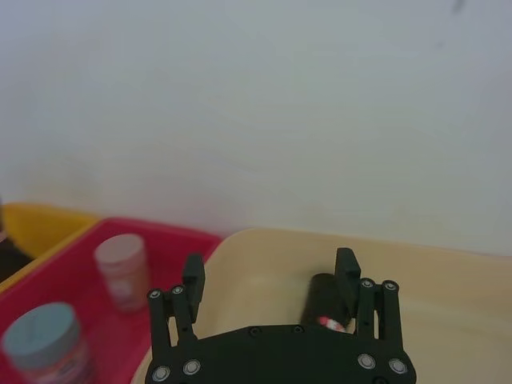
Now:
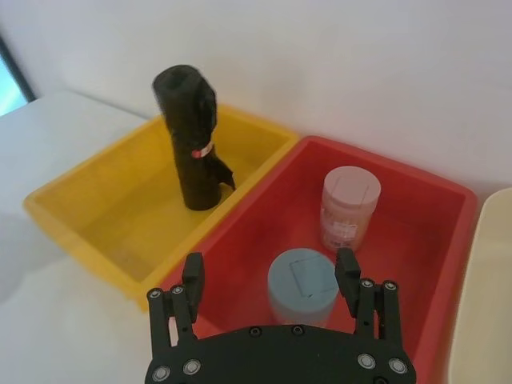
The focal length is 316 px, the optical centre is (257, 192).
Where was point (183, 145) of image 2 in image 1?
out of view
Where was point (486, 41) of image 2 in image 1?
[187, 133]
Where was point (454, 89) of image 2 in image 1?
[187, 166]
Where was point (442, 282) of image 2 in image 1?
hidden
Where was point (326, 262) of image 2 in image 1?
[68, 309]
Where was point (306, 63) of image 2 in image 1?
[91, 162]
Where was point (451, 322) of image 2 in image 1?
hidden
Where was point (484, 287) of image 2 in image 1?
[247, 311]
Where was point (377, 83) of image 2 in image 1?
[141, 169]
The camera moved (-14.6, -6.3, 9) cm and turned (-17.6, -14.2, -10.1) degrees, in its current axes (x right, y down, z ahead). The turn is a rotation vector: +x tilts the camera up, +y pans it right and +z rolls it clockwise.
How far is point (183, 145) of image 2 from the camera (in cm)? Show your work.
Match in image 1: out of view, so can't triangulate
Depth by eye: about 30.4 cm
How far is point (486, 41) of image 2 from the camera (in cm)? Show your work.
Match in image 1: (187, 133)
Lens distortion: small
Corrected for the turn = (187, 133) rotated by (17.6, 14.2, 10.1) degrees = (285, 19)
Disparity in x = 285 - 486 = -201 px
Pixels from centre = 285 - 257 = 28 px
Depth = (focal length * move right - pixels from centre * move ahead) / disparity = (316 * (-14.6) - 28 * 9) / (-201) = (-4613.6 - 252) / (-201) = -4865.6 / (-201) = 24.2 cm
